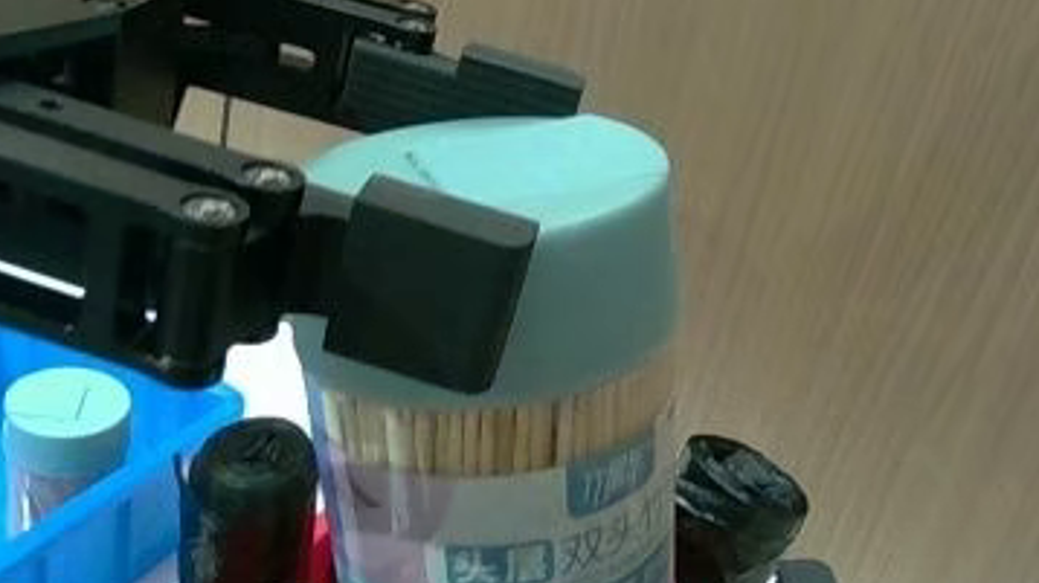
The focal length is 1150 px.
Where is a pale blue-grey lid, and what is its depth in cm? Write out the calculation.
Position in the image: (68, 413)
Endpoints: (4, 422), (129, 422)
Size in pixels = 129 − 4 = 125 px
Real size ≈ 4.7 cm
Depth = focal length × real size ÷ size in pixels = 1150 × 4.7 ÷ 125 = 43.2 cm
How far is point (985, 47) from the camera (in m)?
0.478
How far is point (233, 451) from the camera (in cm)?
33.9
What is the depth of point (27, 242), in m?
0.108
